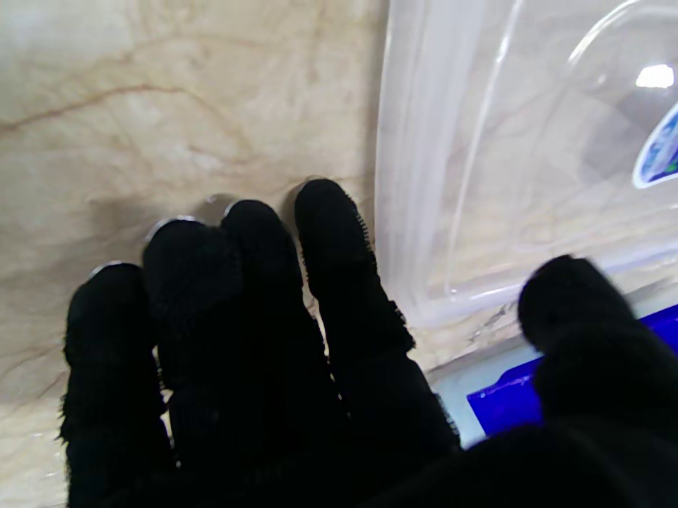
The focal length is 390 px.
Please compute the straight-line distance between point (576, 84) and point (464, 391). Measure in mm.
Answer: Approximately 157 mm
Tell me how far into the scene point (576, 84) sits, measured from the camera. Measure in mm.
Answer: Approximately 116 mm
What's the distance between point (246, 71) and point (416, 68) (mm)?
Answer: Approximately 42 mm
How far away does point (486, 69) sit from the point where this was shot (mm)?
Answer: Approximately 103 mm
